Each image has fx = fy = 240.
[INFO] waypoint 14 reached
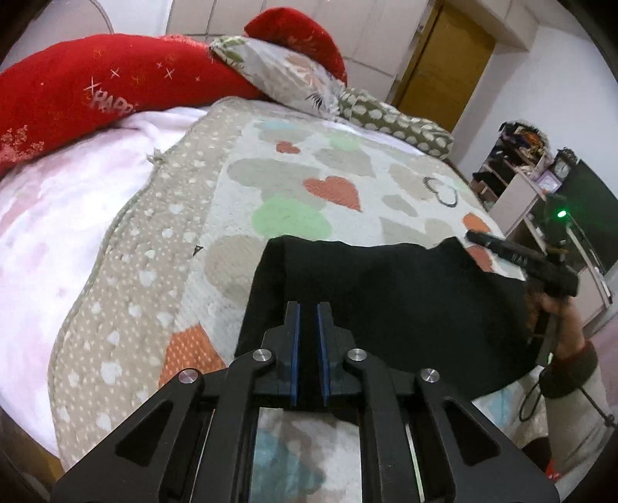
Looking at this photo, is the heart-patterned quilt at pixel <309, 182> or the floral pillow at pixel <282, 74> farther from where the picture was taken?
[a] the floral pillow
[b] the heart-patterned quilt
[a] the floral pillow
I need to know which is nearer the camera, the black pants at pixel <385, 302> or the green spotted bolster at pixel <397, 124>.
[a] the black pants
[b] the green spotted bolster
[a] the black pants
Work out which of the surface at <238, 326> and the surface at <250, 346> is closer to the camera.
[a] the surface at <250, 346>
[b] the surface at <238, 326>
[a] the surface at <250, 346>
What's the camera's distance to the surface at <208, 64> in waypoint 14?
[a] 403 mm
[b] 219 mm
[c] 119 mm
[a] 403 mm
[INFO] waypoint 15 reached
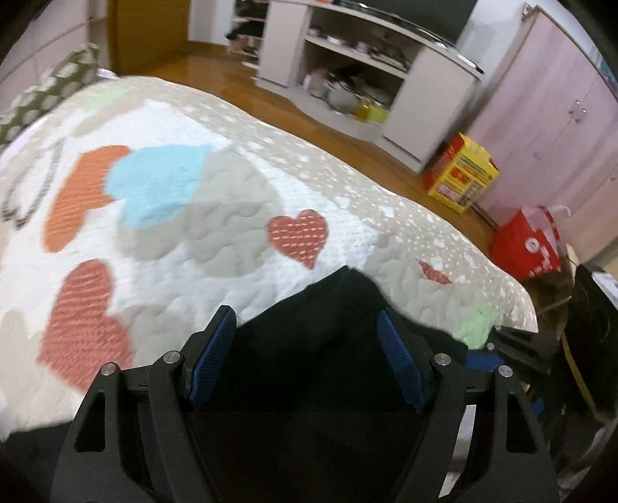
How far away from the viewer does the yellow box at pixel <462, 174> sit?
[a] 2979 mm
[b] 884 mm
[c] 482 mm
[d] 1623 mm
[b] 884 mm
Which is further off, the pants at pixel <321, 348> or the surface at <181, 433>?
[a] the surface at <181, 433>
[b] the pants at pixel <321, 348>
[b] the pants at pixel <321, 348>
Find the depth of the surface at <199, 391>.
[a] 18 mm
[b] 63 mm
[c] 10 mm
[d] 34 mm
[b] 63 mm
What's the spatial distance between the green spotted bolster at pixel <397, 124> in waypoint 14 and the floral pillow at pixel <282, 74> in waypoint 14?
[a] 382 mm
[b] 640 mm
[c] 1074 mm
[a] 382 mm
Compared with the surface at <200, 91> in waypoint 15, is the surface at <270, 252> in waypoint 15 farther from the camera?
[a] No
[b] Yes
[a] No
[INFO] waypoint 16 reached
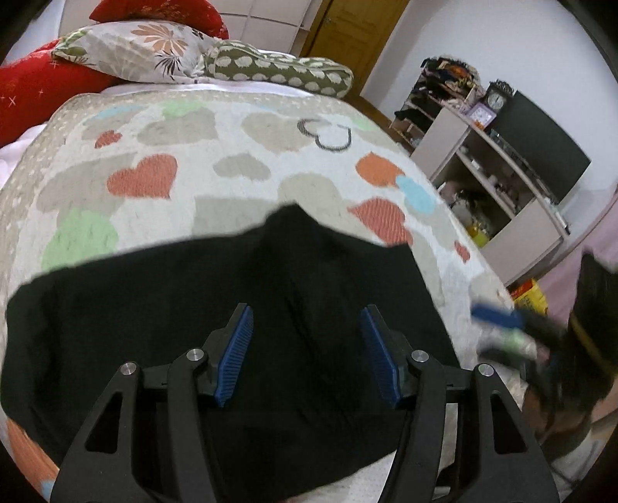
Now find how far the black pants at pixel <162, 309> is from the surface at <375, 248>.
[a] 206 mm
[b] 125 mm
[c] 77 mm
[a] 206 mm
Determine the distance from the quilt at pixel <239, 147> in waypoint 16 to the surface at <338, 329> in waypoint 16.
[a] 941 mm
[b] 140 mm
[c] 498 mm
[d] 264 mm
[d] 264 mm
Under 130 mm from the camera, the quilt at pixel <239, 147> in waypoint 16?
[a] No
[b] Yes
[a] No
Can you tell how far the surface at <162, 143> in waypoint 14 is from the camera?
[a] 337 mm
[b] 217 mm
[a] 337 mm
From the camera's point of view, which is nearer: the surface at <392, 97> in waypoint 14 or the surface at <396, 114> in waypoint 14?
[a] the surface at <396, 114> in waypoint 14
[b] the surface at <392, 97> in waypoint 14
[a] the surface at <396, 114> in waypoint 14
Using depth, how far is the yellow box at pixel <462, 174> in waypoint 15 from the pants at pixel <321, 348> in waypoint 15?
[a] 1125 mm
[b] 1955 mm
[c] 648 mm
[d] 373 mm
[a] 1125 mm
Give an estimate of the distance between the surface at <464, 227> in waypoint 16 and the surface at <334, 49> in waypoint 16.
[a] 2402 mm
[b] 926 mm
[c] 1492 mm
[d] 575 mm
[a] 2402 mm
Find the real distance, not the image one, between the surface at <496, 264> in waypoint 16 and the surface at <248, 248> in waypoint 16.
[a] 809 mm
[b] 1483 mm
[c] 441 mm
[b] 1483 mm
